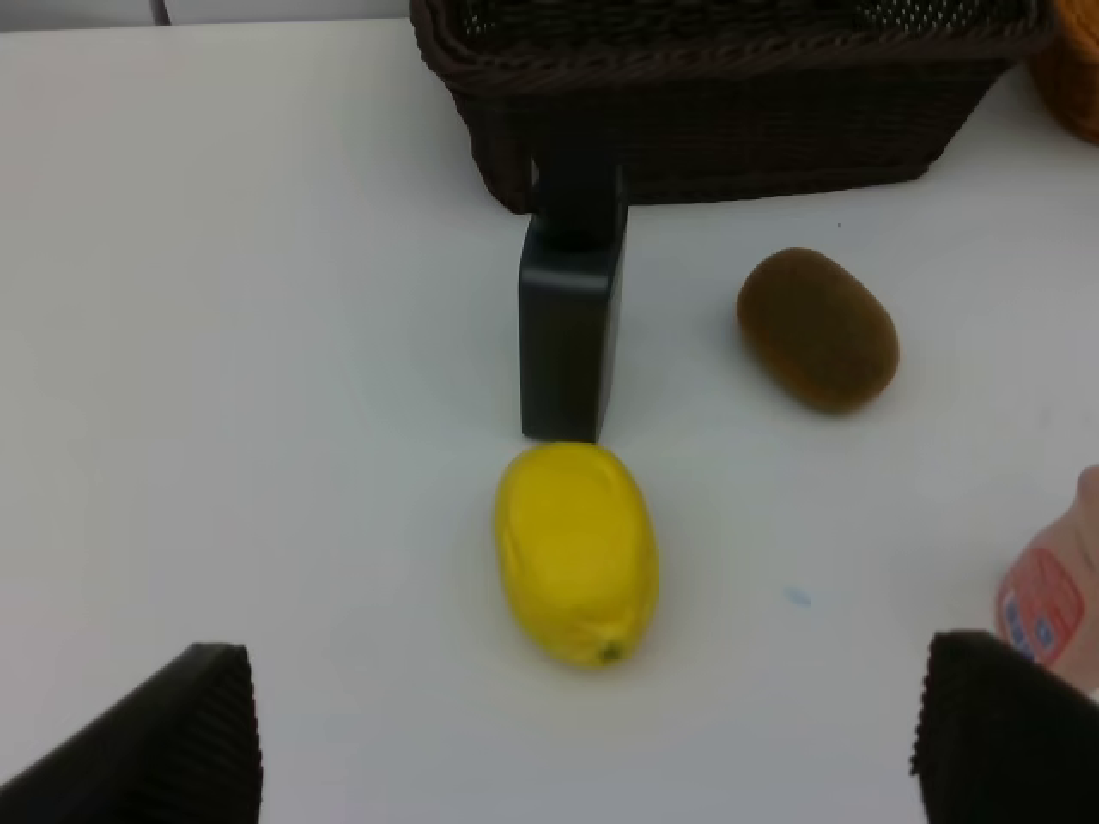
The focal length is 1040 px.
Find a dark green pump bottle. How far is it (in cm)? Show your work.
Pixel: (570, 325)
Edge pixels: (519, 281), (620, 290)
Span in pixels = √((620 - 519)² + (290 - 281)²) = 101 px
Physical span ≈ 3.5 cm
Depth = focal length × physical span / span in pixels = 1040 × 3.5 / 101 = 36.0 cm
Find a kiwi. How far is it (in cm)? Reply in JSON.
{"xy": [819, 328], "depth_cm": 45.6}
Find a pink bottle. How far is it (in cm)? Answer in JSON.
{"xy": [1050, 603], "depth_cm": 35.9}
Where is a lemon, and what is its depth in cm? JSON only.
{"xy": [577, 551], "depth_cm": 36.3}
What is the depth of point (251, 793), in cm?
12.0
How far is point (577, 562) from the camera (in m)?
0.36
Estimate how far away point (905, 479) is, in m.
0.44
